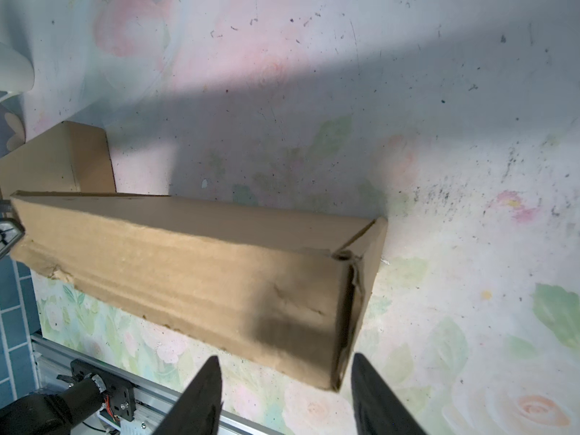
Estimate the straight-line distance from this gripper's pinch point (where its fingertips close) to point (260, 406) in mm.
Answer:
289

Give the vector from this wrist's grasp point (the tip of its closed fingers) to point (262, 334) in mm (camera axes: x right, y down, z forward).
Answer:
(-8, -7, 11)

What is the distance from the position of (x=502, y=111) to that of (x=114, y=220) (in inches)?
10.86

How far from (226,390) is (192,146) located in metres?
0.32

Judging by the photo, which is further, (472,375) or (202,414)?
(472,375)

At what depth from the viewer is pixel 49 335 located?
556mm

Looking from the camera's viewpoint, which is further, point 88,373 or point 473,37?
point 88,373

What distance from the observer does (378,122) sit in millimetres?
227

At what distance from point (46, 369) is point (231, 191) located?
71.4 cm

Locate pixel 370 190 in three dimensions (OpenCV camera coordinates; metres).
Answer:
(0.076, -0.023, 0.235)

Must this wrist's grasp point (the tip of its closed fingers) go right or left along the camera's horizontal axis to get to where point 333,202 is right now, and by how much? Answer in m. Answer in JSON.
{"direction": "right", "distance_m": 0.048}

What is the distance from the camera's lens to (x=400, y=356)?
23.8 centimetres

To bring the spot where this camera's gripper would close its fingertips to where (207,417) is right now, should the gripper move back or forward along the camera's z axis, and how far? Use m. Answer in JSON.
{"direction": "back", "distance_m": 0.019}

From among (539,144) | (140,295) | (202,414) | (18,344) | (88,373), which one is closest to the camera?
(202,414)

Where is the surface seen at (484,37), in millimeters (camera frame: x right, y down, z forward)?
(145, -126, 194)

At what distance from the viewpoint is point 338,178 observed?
0.25m

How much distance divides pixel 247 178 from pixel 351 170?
119mm

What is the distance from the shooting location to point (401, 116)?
8.65 inches

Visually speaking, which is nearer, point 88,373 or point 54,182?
point 54,182

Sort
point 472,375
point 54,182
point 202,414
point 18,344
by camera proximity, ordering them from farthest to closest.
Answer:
point 18,344 → point 54,182 → point 472,375 → point 202,414

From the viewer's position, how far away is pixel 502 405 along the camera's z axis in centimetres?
20.8

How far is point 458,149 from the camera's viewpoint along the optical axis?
0.21 m

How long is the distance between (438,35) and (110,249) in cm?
27.8

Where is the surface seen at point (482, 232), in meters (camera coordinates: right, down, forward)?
(0.156, 0.012, 0.204)

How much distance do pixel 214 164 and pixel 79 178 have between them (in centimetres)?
20.9

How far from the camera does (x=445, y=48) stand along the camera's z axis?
20.4cm

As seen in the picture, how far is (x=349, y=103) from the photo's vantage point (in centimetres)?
23.6
